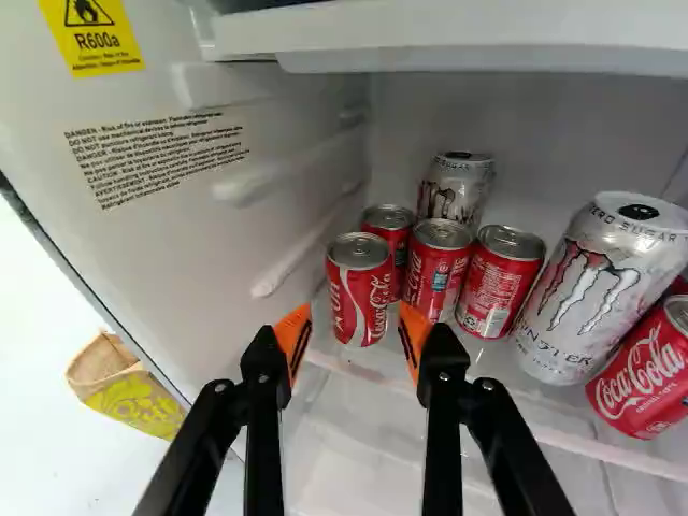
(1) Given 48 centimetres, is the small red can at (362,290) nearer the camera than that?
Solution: yes
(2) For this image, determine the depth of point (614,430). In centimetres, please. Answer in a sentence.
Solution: The distance between the lens and point (614,430) is 19.3 centimetres.
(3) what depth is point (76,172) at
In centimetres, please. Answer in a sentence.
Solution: The range from the camera to point (76,172) is 9.4 centimetres.
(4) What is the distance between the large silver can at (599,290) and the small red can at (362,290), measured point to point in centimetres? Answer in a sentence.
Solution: The straight-line distance between the large silver can at (599,290) and the small red can at (362,290) is 15.7 centimetres.
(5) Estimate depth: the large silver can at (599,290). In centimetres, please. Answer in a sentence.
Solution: The distance from the camera to the large silver can at (599,290) comes out to 16.1 centimetres.
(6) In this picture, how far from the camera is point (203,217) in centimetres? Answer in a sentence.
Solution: The distance from the camera to point (203,217) comes out to 15.1 centimetres.
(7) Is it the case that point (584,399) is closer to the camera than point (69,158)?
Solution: no
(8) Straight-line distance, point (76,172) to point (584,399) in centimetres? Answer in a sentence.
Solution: Going straight from point (76,172) to point (584,399) covers 35.2 centimetres.
